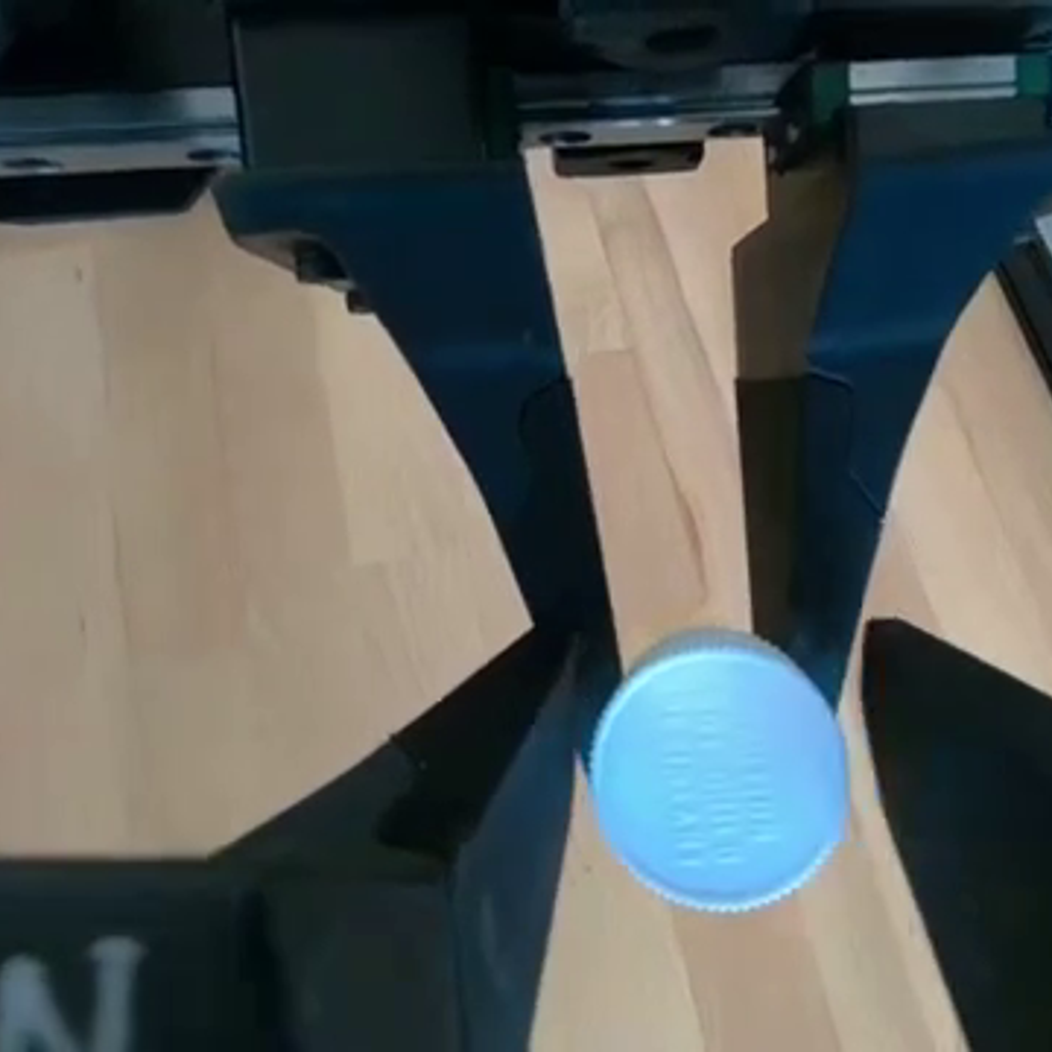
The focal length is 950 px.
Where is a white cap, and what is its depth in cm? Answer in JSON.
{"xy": [711, 775], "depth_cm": 9.1}
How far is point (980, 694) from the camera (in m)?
0.087
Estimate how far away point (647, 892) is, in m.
0.354
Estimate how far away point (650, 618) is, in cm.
39.8
